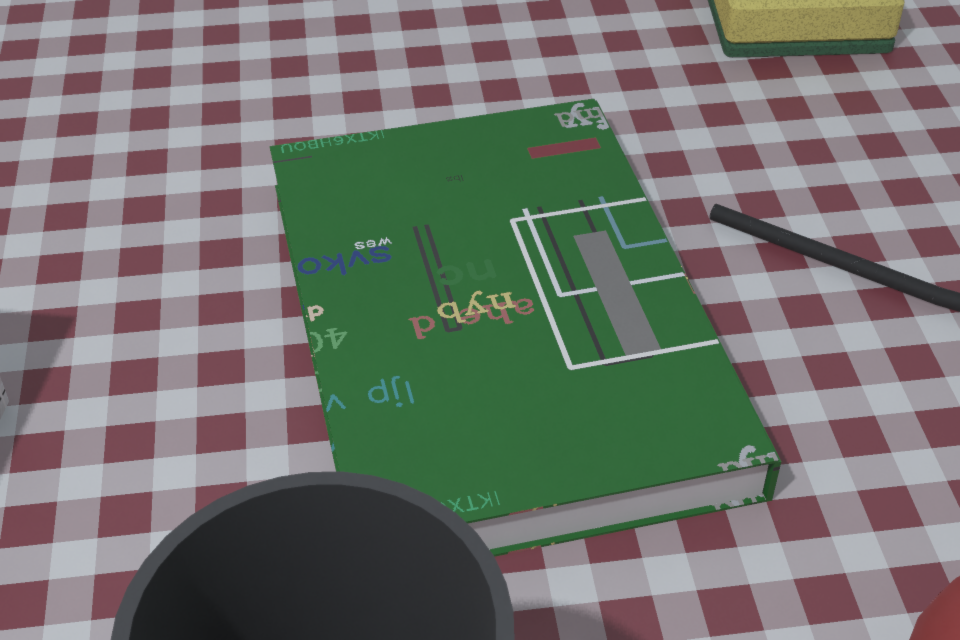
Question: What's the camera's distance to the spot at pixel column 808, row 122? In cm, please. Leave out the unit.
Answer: 51.0

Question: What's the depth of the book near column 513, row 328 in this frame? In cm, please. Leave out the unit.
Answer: 40.9

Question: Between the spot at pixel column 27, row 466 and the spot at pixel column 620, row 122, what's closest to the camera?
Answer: spot at pixel column 27, row 466

